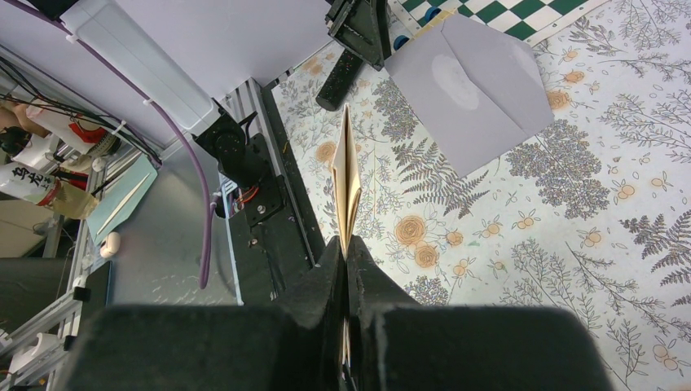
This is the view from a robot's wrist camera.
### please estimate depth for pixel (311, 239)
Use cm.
Roughly 51.5 cm from the viewpoint.

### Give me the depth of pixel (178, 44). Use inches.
The camera is 28.3 in from pixel (178, 44).

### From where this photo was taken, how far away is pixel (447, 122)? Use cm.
That's 46.6 cm.

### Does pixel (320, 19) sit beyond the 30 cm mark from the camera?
yes

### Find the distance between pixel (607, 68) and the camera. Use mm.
The camera is 416 mm from pixel (607, 68).

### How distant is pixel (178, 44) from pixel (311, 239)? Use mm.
Estimated: 521 mm.

